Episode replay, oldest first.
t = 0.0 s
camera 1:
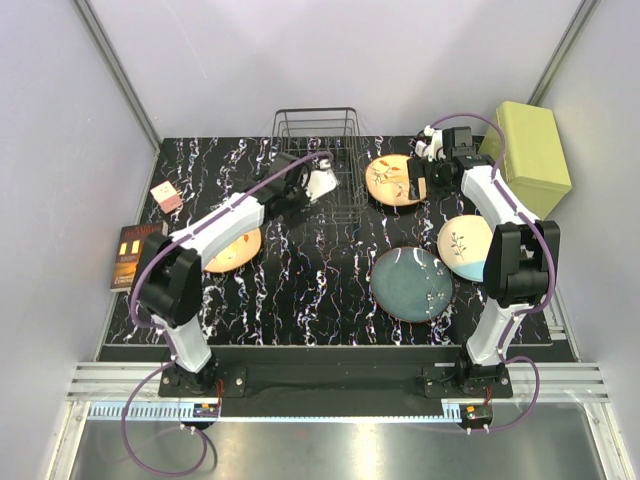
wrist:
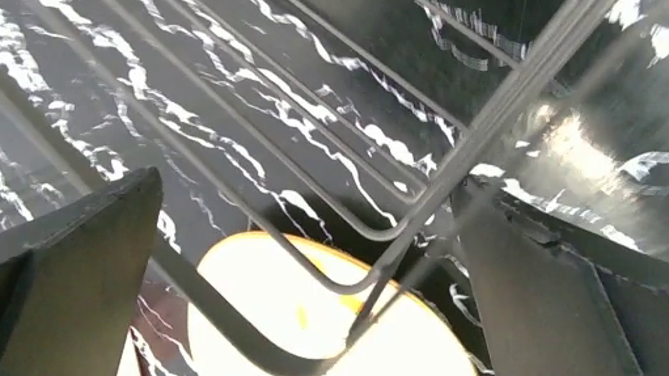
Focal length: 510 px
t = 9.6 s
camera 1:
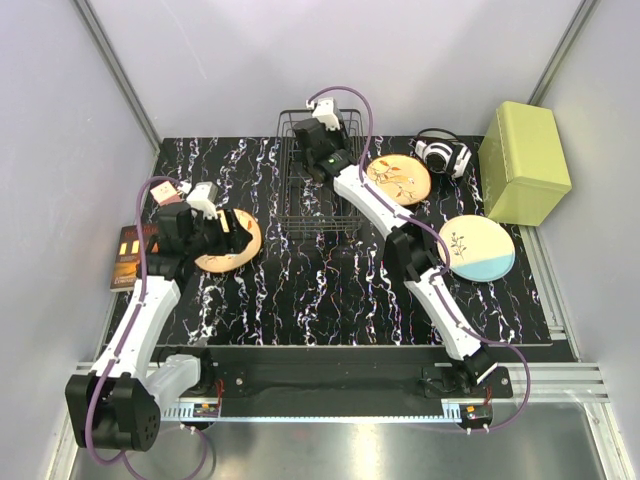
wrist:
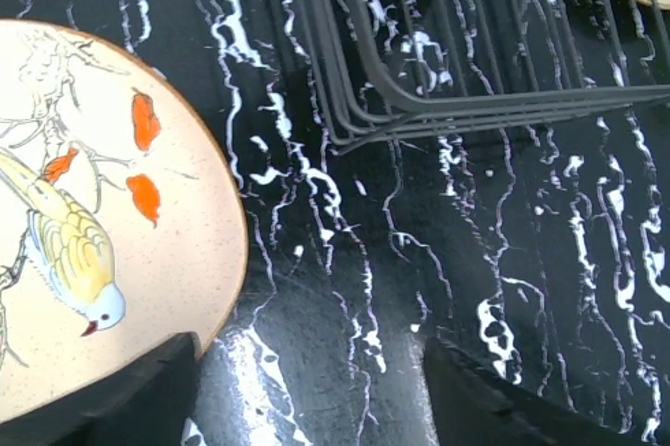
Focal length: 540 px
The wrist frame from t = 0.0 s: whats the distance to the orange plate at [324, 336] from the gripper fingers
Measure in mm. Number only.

204

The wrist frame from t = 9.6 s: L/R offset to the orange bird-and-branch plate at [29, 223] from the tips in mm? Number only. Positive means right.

-142

